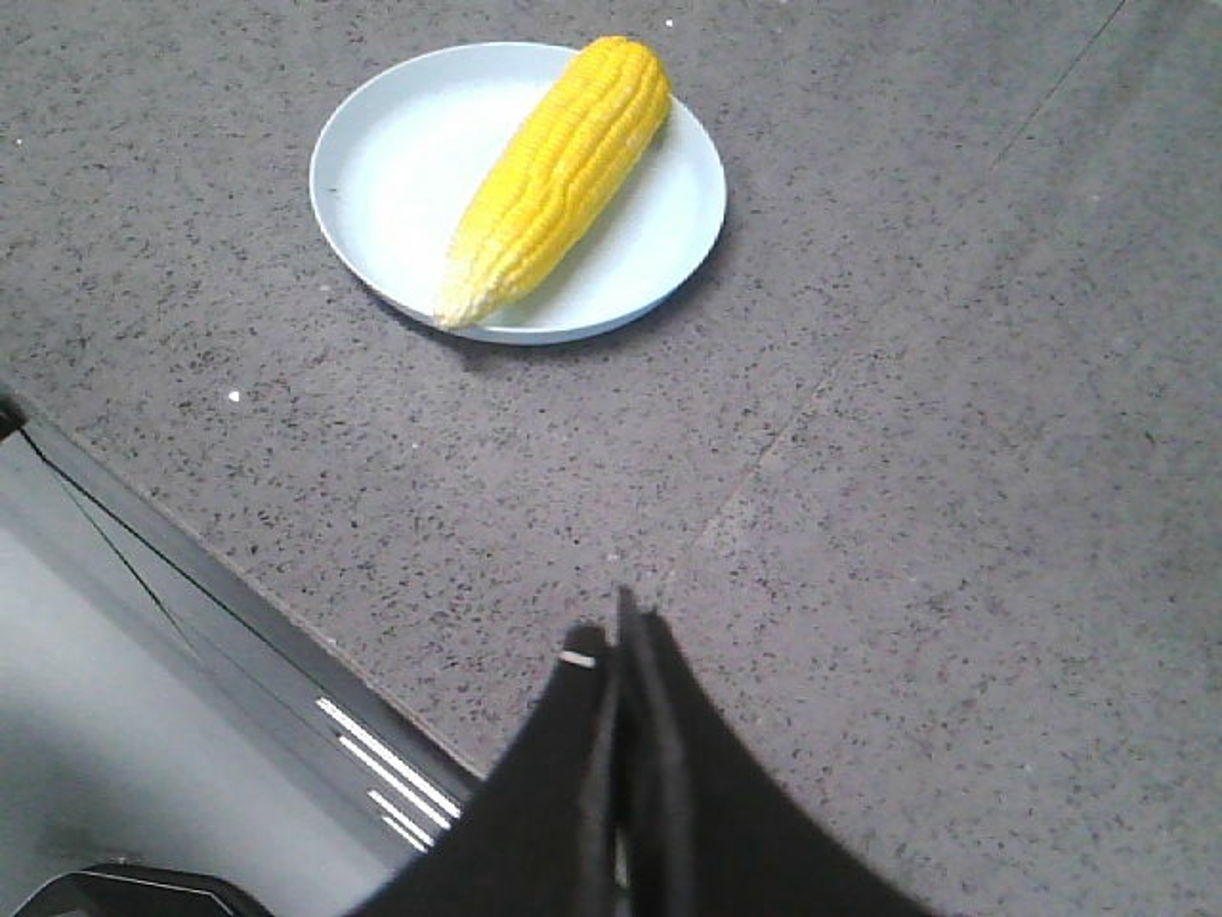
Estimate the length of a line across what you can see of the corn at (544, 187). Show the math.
Actual size ~ 4.6 cm
Endpoints: (503, 156), (591, 223)
Size in pixels = sqrt((591 - 503)**2 + (223 - 156)**2) = 111 px
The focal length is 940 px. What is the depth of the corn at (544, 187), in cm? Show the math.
Distance = focal length * actual size / size in pixels = 940 * 4.6 / 111 = 39.0 cm
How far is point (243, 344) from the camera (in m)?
0.382
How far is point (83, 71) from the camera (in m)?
0.461
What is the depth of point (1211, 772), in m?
0.322
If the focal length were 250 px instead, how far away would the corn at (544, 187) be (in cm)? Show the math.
Distance = focal length * actual size / size in pixels = 250 * 4.6 / 111 = 10.4 cm
